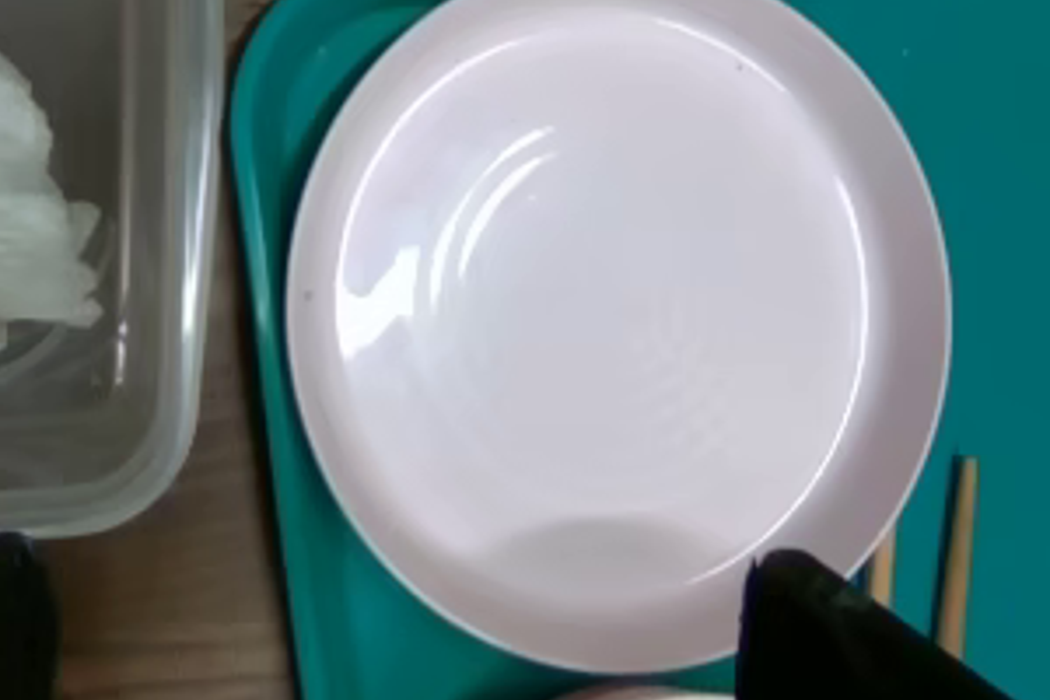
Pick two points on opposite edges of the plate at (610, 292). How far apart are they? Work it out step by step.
True size ≈ 18.5 cm
Edge pixels: (341, 506), (891, 109)
Apparent size = sqrt((891 - 341)^2 + (506 - 109)^2) = 678 px
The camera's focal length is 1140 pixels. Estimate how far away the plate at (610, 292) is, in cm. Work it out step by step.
Depth = focal length * true size / apparent size = 1140 * 18.5 / 678 = 31.1 cm
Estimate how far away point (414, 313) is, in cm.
29.7
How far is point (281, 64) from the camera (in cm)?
29.1
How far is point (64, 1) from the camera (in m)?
0.290
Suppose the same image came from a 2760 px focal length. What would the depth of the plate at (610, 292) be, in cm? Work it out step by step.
Depth = focal length * true size / apparent size = 2760 * 18.5 / 678 = 75.3 cm
